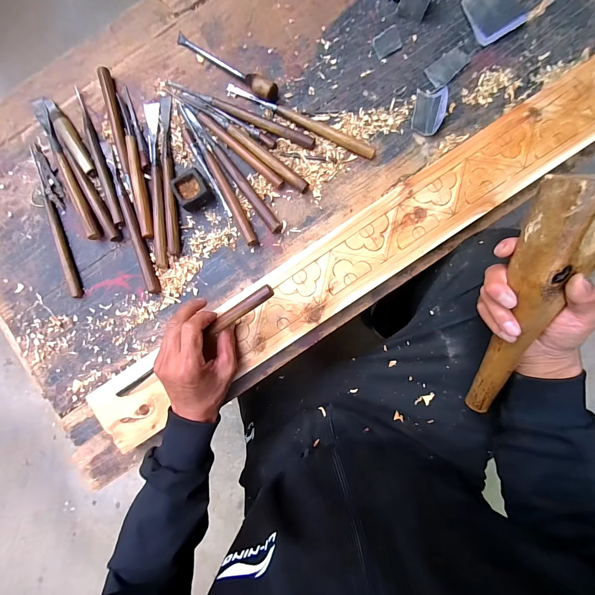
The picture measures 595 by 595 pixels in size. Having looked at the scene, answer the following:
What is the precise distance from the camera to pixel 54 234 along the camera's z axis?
0.459m

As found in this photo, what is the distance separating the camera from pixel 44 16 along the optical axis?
1008 mm

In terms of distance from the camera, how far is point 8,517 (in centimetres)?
94.0

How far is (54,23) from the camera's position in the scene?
1017 mm

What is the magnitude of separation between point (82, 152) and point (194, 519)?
1.795 ft

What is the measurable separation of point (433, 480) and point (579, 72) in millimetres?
565

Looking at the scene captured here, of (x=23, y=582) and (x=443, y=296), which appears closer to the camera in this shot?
(x=443, y=296)

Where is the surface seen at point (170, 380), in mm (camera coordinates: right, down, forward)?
(-144, 94, 332)

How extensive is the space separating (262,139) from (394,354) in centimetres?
39.1

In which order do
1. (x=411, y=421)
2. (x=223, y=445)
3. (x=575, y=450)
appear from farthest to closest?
(x=223, y=445) → (x=411, y=421) → (x=575, y=450)

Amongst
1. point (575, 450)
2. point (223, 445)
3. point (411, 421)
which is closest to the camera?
point (575, 450)

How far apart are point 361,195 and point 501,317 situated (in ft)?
0.821

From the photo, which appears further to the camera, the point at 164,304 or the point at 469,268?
the point at 164,304

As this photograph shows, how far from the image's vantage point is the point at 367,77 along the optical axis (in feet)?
1.469

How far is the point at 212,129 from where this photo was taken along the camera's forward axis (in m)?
0.448

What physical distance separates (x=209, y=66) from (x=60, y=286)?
0.422 m

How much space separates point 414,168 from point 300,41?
0.888ft

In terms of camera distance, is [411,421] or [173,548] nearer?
[173,548]

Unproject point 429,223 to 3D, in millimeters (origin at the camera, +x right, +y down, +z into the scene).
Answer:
(180, -102, 400)

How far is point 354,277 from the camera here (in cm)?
40.3

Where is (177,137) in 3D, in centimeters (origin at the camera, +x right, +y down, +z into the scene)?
(-18.9, -25.1, 45.7)

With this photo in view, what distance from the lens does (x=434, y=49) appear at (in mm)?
445

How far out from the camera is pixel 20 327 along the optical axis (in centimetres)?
46.6
